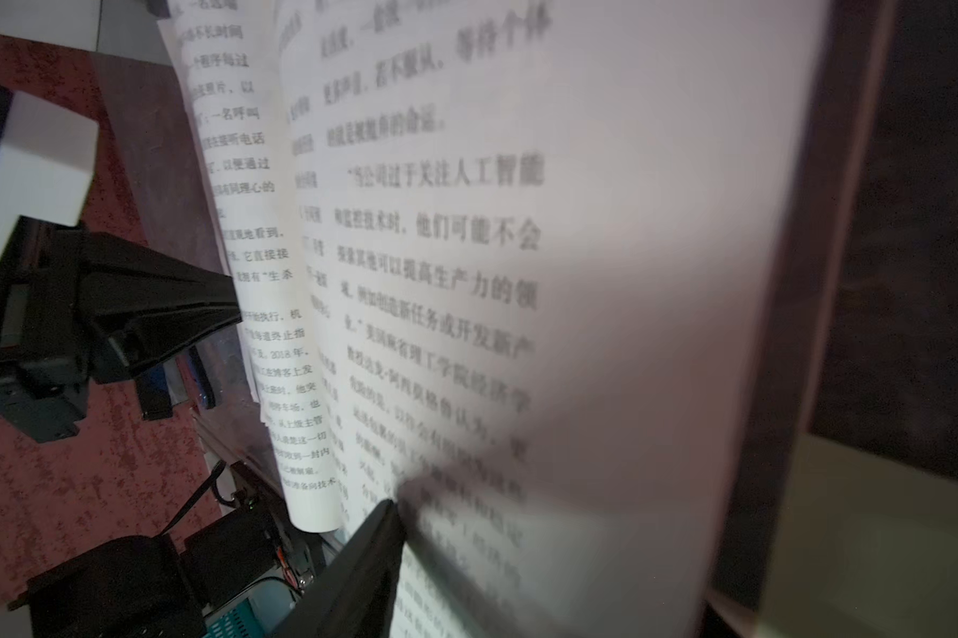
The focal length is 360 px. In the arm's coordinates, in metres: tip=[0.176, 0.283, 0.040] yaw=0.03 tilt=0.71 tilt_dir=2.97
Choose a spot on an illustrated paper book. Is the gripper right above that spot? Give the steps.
Illustrated paper book: pixel (499, 181)
Going straight down, the gripper lands at: (497, 521)
Offset right in the image ≈ 0.011 m
Offset up in the image ≈ 0.079 m
Image right, in the arm's axes = (cos(yaw), sin(yaw)) = (cos(0.03), sin(0.03)) = (1.000, 0.030)
Image up, in the arm's axes = (-sin(yaw), cos(yaw)) = (-0.030, 1.000)
Move = offset right × image right + offset up × image up = 0.011 × (1.000, 0.030) + 0.079 × (-0.030, 1.000) = (0.009, 0.079) m
New position = tip + move = (0.176, 0.283) + (0.009, 0.079) = (0.185, 0.362) m
Length of the move = √(0.009² + 0.079²) = 0.080 m
Lined up (within 0.02 m)? 0.080 ≥ 0.02, so no
